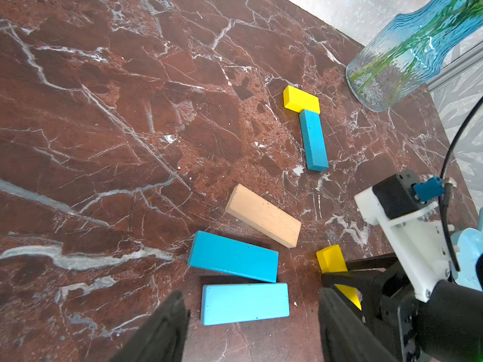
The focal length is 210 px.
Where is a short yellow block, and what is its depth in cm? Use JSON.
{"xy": [299, 100], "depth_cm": 32.0}
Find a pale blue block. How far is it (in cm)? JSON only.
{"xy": [231, 302], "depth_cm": 18.7}
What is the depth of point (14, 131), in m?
0.17
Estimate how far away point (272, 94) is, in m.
0.32
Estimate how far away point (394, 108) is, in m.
0.50
